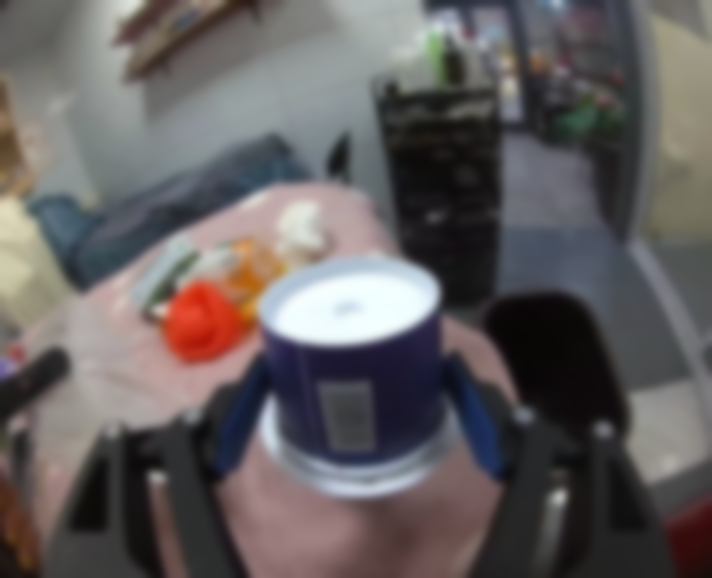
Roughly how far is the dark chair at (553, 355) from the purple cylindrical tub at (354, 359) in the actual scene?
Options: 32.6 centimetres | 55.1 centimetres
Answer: 55.1 centimetres
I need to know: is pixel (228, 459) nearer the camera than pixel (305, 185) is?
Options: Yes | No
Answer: Yes
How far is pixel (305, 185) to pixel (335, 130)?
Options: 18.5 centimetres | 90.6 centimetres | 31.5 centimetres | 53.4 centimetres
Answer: 90.6 centimetres
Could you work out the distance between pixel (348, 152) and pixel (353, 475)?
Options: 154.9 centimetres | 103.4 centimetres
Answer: 103.4 centimetres
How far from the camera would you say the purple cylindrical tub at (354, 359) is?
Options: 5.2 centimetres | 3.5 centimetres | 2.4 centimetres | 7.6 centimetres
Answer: 7.6 centimetres
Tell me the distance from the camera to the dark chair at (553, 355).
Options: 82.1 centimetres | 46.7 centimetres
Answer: 46.7 centimetres
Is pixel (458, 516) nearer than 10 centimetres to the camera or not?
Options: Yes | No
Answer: No
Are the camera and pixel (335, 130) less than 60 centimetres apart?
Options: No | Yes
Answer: No
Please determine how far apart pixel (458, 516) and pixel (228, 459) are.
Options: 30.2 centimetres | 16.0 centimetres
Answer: 16.0 centimetres
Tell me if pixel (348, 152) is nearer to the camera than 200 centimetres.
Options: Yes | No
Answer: Yes
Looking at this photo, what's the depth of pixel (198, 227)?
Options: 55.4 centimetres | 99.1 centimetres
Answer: 55.4 centimetres
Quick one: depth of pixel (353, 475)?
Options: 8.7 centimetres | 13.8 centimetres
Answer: 8.7 centimetres
